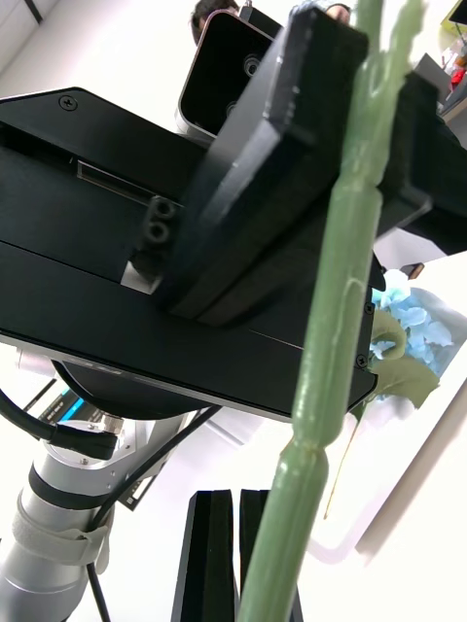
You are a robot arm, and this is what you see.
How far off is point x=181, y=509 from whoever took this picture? Depth: 88.6 inches.
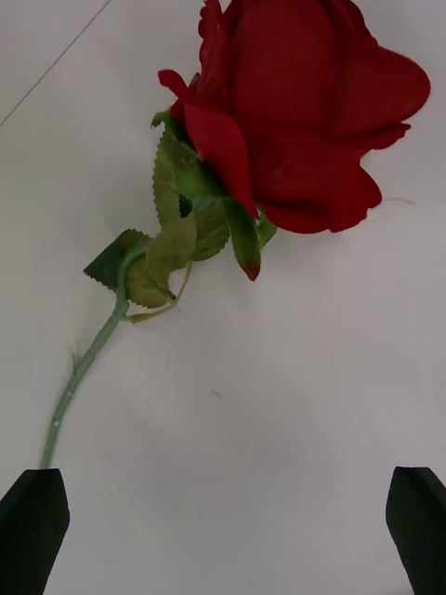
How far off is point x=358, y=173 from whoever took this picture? Depth: 4.2 inches.
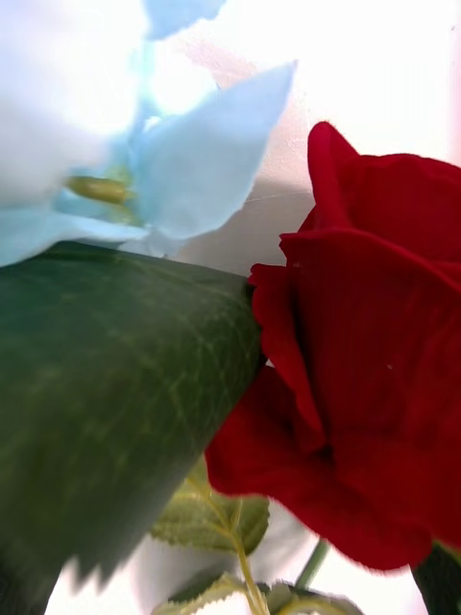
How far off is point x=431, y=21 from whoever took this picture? Depth: 3.6 inches.
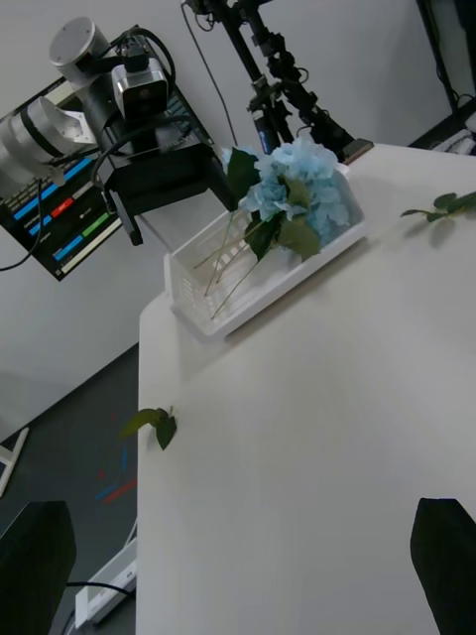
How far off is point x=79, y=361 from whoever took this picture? Depth: 110.3 inches.
